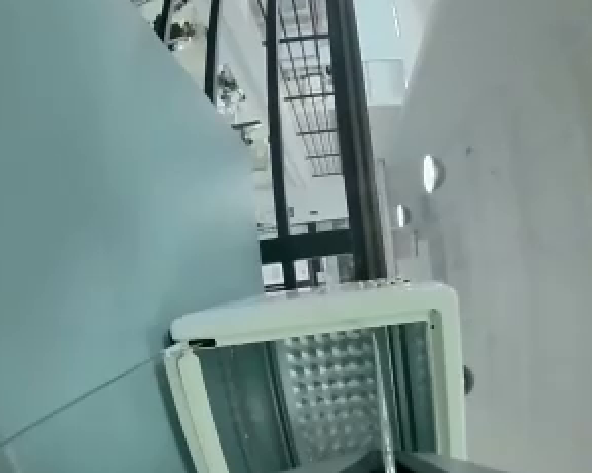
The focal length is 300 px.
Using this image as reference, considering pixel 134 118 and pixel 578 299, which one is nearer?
pixel 134 118

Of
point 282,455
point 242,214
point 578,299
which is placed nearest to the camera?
point 282,455

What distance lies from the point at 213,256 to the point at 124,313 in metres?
0.193

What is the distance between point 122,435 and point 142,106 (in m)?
0.293

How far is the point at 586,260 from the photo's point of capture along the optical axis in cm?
226.3

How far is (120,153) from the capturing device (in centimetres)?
27.0

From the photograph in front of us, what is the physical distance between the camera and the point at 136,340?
24.7 centimetres

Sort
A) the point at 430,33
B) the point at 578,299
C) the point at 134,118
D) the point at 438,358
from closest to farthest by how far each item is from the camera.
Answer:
the point at 438,358 < the point at 134,118 < the point at 578,299 < the point at 430,33

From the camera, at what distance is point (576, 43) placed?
204.7 cm

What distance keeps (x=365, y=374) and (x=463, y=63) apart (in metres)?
4.248

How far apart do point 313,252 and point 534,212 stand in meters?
3.668

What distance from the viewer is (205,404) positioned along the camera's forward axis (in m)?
0.261

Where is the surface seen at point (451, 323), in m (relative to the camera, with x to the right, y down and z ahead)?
(0.125, 0.069, 0.220)

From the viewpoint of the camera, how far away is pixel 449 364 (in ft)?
0.711

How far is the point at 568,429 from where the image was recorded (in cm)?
224.2

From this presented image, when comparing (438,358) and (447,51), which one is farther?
(447,51)

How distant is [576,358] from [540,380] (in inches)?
31.25

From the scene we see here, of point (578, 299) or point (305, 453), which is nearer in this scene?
point (305, 453)

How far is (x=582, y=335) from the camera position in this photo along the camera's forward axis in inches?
88.26

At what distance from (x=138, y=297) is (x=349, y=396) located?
1.192 ft

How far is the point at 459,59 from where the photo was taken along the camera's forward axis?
3.360 metres

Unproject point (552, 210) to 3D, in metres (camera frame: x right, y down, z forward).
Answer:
(2.852, -0.442, 2.747)

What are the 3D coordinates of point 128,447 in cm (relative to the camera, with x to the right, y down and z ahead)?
(-13.3, 14.4, 19.0)
